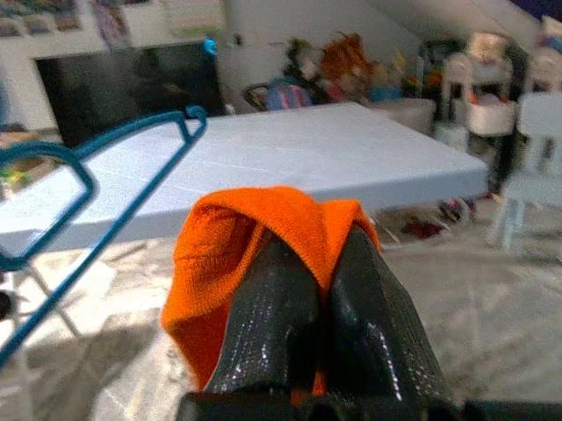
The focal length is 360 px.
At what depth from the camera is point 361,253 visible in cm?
7.1

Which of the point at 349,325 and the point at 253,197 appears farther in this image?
the point at 253,197

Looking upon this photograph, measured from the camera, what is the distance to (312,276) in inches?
2.59

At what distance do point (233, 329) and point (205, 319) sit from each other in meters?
0.03

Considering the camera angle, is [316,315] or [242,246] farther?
[242,246]

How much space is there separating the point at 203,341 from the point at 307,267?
0.124ft

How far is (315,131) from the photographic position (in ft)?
2.64

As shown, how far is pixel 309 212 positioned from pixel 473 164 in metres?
0.52

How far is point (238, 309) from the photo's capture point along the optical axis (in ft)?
0.21

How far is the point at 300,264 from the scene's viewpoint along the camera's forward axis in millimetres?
68

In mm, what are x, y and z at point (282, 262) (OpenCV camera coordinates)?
(0, 11, 69)

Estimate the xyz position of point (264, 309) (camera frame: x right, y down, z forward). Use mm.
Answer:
(-3, 17, 60)

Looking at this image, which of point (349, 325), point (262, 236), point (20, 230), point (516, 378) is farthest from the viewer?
point (516, 378)

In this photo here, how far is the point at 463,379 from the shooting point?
0.97 m

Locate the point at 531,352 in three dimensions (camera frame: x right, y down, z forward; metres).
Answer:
(0.720, 0.417, 1.020)

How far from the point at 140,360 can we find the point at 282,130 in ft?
2.89

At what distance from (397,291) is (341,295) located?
0.01 meters

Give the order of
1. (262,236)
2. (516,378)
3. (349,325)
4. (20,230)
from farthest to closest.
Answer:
(516,378)
(20,230)
(262,236)
(349,325)

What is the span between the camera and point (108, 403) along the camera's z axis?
103.6 cm

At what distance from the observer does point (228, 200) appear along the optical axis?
8.1 centimetres

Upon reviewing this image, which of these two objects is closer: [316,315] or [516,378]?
[316,315]

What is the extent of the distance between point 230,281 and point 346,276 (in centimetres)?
3.0

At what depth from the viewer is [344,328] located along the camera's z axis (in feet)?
0.20
